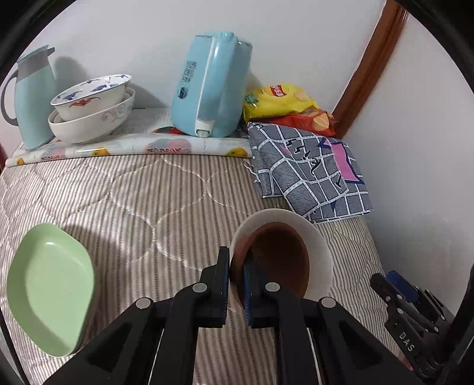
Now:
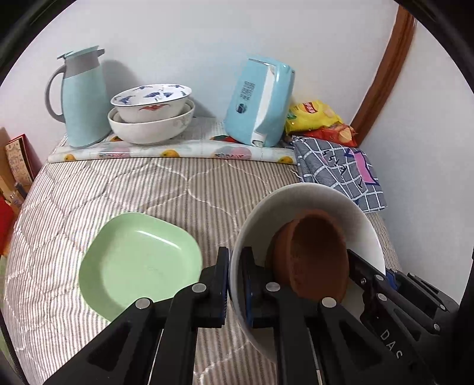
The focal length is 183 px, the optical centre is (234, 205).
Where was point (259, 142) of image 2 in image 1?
[204, 132]
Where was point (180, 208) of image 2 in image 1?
[98, 216]
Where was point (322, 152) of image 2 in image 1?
[286, 141]
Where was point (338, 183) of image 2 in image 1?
[302, 181]
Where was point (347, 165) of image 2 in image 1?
[321, 158]
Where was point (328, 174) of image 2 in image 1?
[289, 170]
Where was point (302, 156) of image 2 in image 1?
[257, 146]
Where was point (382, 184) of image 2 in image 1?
[367, 183]
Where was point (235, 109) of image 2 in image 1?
[177, 94]
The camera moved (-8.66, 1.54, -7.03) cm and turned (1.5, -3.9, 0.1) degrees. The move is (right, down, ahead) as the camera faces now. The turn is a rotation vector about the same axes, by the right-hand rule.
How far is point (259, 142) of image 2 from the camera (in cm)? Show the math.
In image 1: (204, 132)
Lens distortion: too large to triangulate
Depth ≈ 37.5 cm
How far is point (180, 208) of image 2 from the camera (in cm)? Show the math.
In image 1: (98, 216)
Lens distortion: too large to triangulate
Depth ≈ 27.9 cm
